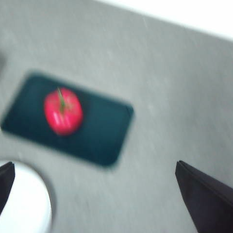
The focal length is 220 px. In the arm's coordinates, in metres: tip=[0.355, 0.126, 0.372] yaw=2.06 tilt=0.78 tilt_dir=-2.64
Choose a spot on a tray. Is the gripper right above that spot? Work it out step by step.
Tray: at (101, 131)
Spot straight below the gripper: (95, 199)
Gap right in the picture ≈ 0.013 m
Gap up in the picture ≈ 0.138 m
Picture right, in the arm's axes = (cos(yaw), sin(yaw)) = (cos(2.06), sin(2.06)) = (-0.470, 0.883)
Picture up, in the arm's axes = (-sin(yaw), cos(yaw)) = (-0.883, -0.470)
Move = gap right × picture right + gap up × picture up = 0.013 × (-0.470, 0.883) + 0.138 × (-0.883, -0.470) = (-0.128, -0.053) m
New position = tip + move = (0.355, 0.126) + (-0.128, -0.053) = (0.227, 0.073) m
Length of the move = √((-0.128)² + (-0.053)²) = 0.139 m
Lined up (within 0.02 m)? 0.139 ≥ 0.02, so no
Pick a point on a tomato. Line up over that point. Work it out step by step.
Tomato: at (63, 111)
Spot straight below the gripper: (95, 199)
Gap right in the picture ≈ -0.064 m
Gap up in the picture ≈ 0.153 m
Picture right, in the arm's axes = (cos(yaw), sin(yaw)) = (cos(2.06), sin(2.06)) = (-0.470, 0.883)
Picture up, in the arm's axes = (-sin(yaw), cos(yaw)) = (-0.883, -0.470)
Move = gap right × picture right + gap up × picture up = -0.064 × (-0.470, 0.883) + 0.153 × (-0.883, -0.470) = (-0.105, -0.128) m
New position = tip + move = (0.355, 0.126) + (-0.105, -0.128) = (0.250, -0.002) m
Length of the move = √((-0.105)² + (-0.128)²) = 0.166 m
Lined up to begin with (within 0.02 m)? 0.166 ≥ 0.02, so no
